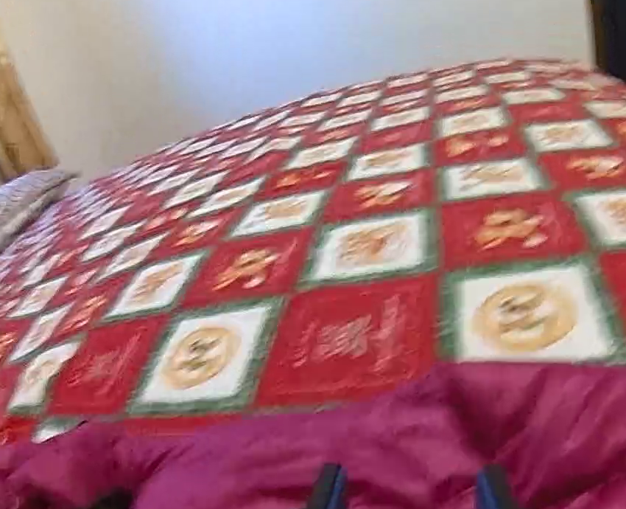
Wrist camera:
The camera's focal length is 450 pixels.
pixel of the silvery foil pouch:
not in view
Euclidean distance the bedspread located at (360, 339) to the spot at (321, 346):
2.1 cm
